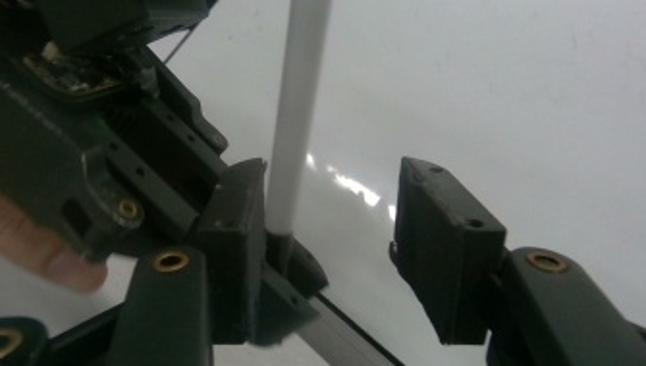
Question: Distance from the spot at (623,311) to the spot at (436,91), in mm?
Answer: Approximately 136 millimeters.

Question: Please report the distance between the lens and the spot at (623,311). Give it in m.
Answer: Close to 0.185 meters.

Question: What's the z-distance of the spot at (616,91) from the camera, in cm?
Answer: Somewhere near 21.6 centimeters.

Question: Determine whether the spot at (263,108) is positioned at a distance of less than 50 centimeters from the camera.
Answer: yes

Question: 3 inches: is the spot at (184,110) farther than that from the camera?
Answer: yes

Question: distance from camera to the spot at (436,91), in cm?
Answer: Roughly 24.4 centimeters from the viewpoint.

